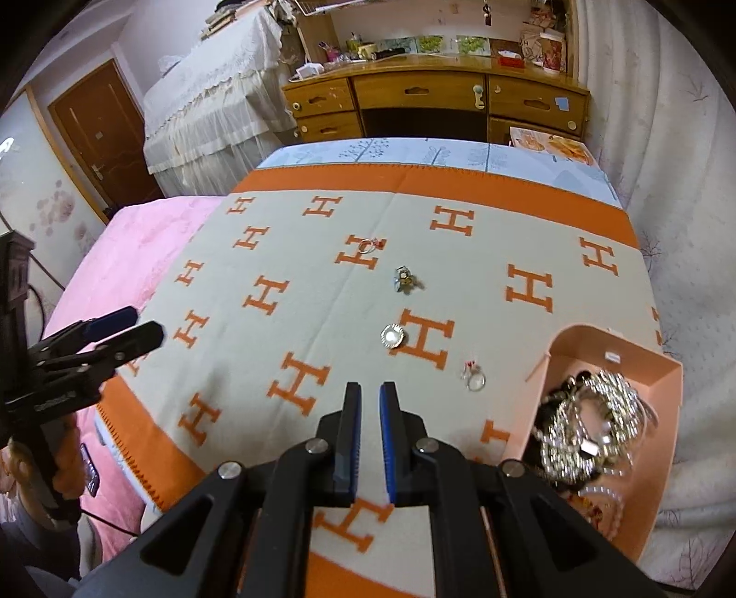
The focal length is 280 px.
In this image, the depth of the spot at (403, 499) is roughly 2.5 in.
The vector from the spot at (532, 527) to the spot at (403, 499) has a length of 1.4 in.
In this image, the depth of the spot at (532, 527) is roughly 1.6 in.
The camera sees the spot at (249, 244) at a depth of 13.7 in.
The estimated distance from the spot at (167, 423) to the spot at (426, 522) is 10.5 in.
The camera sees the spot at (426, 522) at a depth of 5.9 in.
